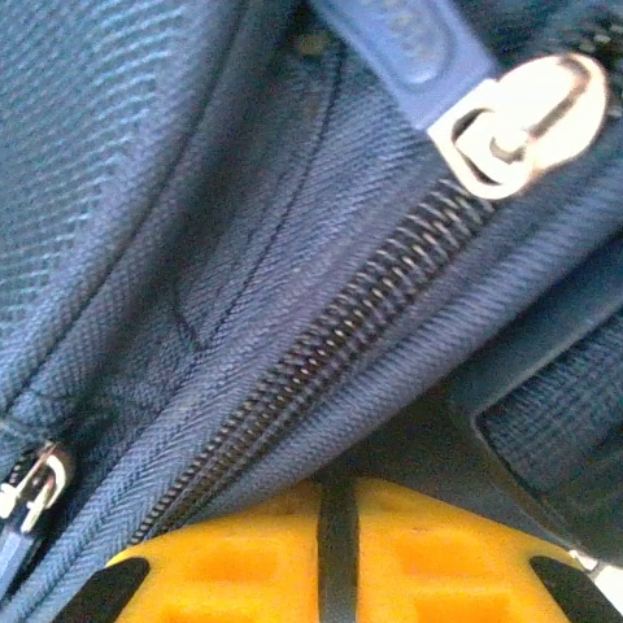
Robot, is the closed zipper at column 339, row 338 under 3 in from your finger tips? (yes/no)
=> yes
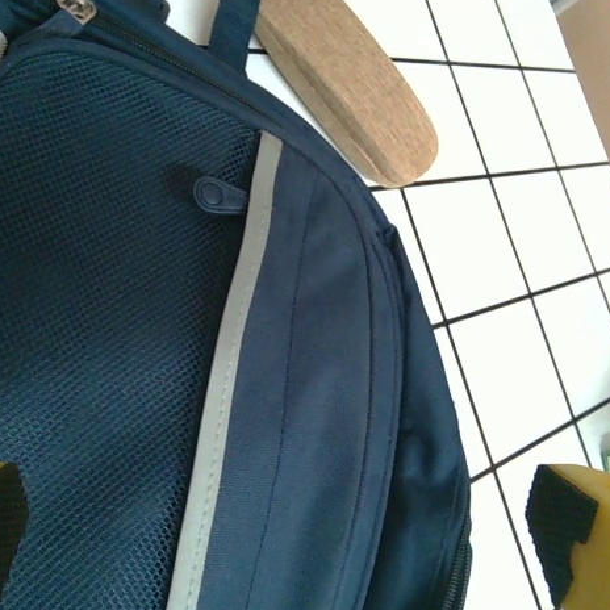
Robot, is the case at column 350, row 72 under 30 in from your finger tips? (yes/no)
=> yes
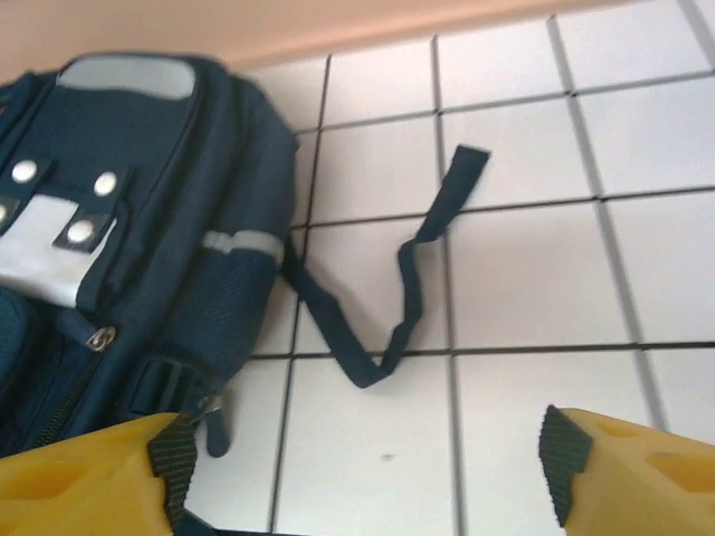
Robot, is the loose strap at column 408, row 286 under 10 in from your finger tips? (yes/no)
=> yes
